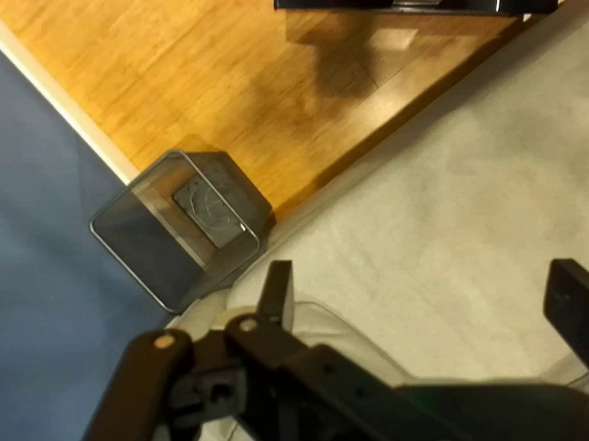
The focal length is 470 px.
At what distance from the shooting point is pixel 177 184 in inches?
53.58

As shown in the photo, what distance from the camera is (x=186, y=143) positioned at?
1.339 meters

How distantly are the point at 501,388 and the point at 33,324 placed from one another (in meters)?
0.812

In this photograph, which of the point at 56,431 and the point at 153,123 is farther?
the point at 153,123

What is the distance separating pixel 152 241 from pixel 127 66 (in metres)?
0.497

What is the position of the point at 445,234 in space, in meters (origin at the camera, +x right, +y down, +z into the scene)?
(0.262, 0.025, 0.793)

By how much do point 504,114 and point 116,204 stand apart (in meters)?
0.814

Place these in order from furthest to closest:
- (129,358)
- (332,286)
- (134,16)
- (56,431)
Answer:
(134,16)
(332,286)
(56,431)
(129,358)

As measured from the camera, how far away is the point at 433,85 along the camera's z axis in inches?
46.80

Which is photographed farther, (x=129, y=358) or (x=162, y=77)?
(x=162, y=77)

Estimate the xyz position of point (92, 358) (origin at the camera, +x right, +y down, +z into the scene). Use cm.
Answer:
(-32.7, 22.6, 79.1)

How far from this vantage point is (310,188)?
1.306 meters

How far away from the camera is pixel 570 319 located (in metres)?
0.138

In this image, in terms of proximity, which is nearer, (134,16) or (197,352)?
(197,352)

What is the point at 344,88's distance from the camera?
1.236 metres

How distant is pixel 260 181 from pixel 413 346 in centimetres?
66.8

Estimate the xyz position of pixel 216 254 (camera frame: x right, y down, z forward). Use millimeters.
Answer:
(-210, 93, 1290)

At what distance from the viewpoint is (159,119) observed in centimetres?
133.4

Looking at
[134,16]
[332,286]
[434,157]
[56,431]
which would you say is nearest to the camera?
[56,431]

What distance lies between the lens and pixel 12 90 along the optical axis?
1186mm

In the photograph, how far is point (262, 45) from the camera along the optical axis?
1.247m

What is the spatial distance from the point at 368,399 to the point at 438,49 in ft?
4.038

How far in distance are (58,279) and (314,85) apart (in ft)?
2.505
